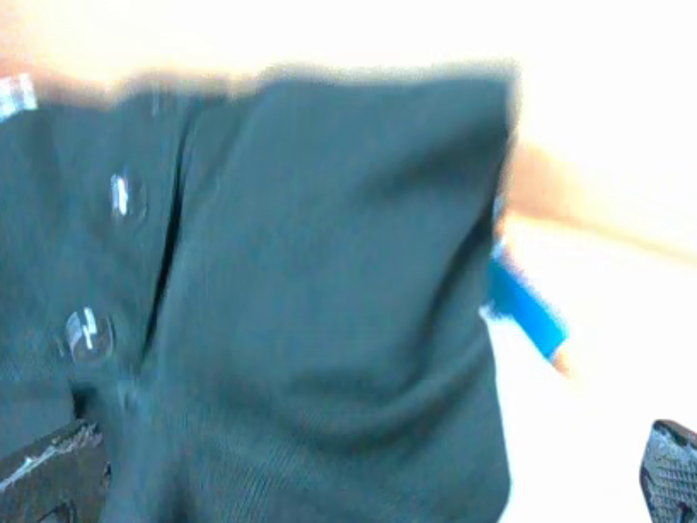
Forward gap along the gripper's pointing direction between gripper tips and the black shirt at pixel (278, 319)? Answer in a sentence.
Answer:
Moving straight along its axis, the tool tip reaches the level of the black shirt at pixel (278, 319) after 1.6 in.
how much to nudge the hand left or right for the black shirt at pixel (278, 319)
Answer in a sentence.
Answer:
Centering the tool tip on the black shirt at pixel (278, 319) calls for a sideways translation of 0.9 in to the left.
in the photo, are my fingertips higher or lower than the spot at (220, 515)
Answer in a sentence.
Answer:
The fingertips are higher in the photo.
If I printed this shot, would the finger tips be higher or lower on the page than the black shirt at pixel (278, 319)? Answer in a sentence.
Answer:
In the shot, the finger tips appear lower than the black shirt at pixel (278, 319).
